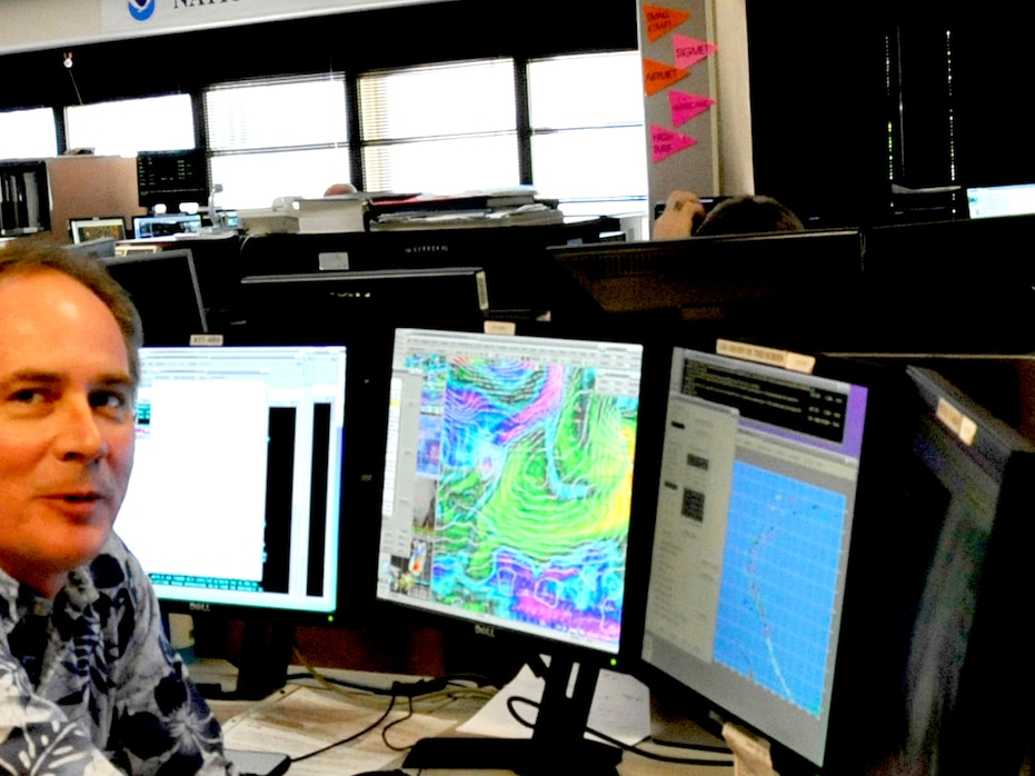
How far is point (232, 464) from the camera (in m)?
2.14
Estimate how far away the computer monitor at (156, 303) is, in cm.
405.5
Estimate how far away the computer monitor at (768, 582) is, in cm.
144.3
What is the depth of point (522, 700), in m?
2.02
